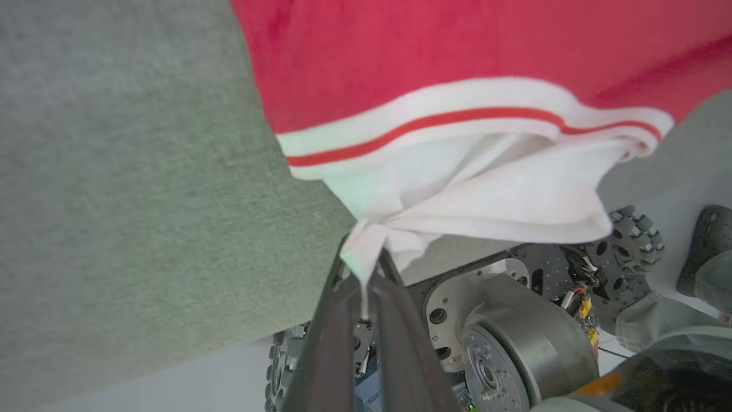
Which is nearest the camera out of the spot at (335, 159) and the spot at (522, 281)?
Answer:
spot at (335, 159)
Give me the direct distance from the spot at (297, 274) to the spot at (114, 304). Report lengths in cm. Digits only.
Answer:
7.1
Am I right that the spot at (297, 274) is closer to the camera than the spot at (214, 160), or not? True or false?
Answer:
false
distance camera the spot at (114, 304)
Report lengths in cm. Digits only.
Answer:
10.6
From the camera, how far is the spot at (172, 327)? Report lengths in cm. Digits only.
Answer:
12.1
